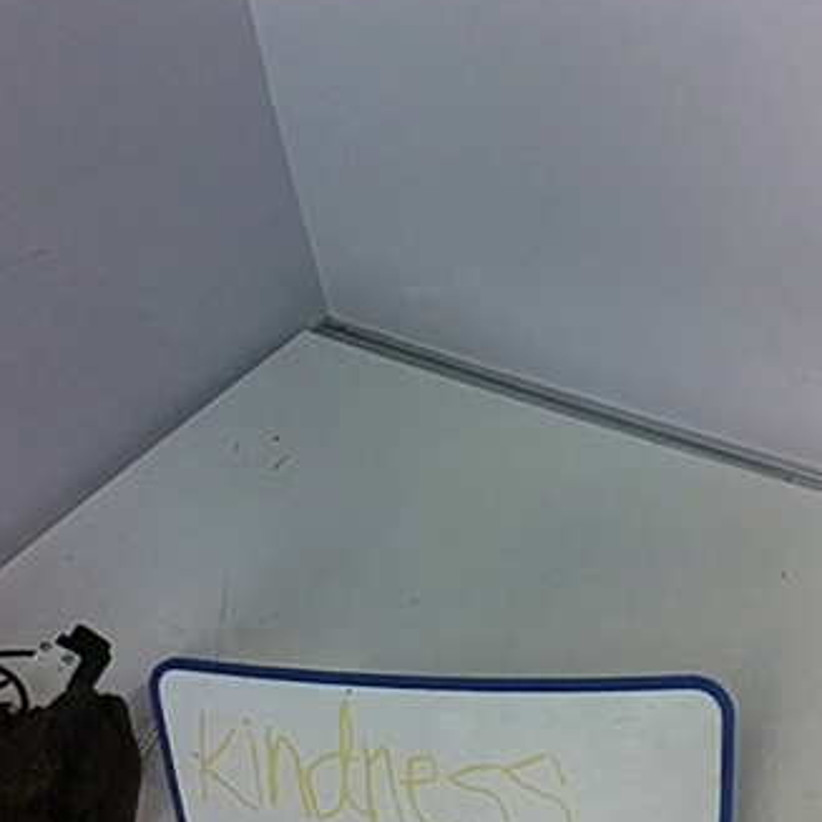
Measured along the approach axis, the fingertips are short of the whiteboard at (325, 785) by 18 centimeters.
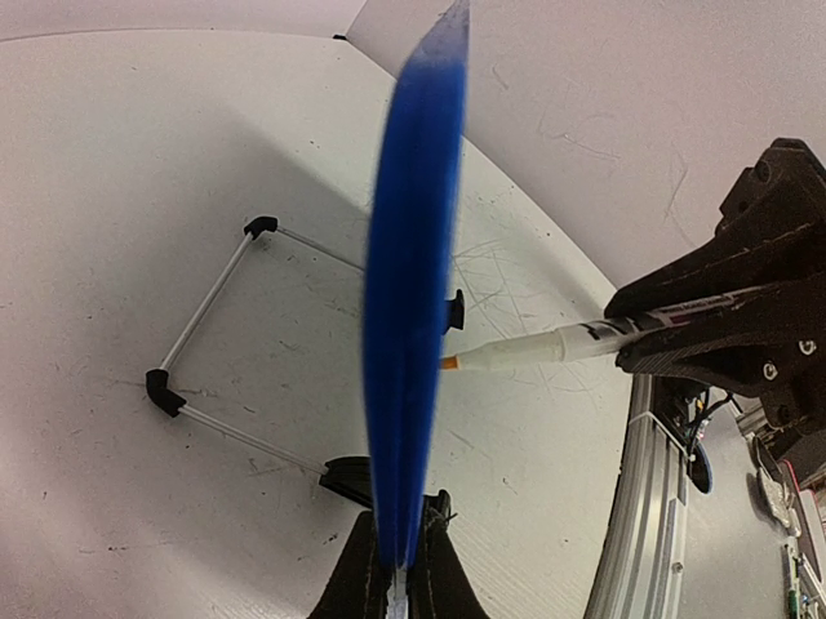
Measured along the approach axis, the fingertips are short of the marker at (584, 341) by 3 centimeters.
